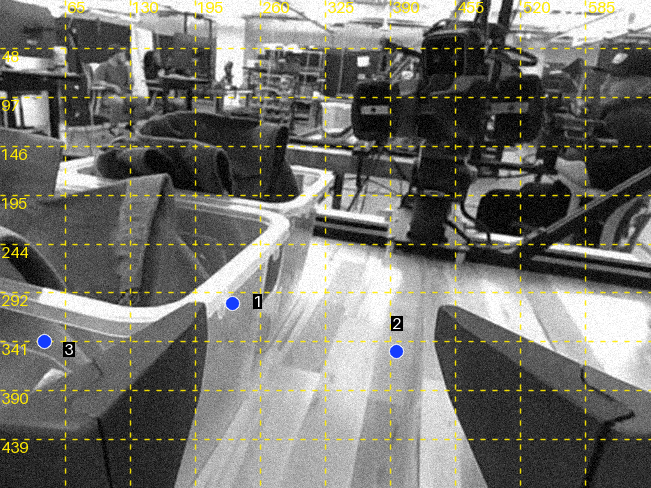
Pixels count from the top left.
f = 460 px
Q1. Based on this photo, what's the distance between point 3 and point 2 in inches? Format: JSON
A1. {"estimate_in": 13.5}

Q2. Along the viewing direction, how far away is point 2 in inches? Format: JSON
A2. {"estimate_in": 18.7}

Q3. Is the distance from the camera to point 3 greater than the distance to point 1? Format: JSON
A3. {"estimate": false}

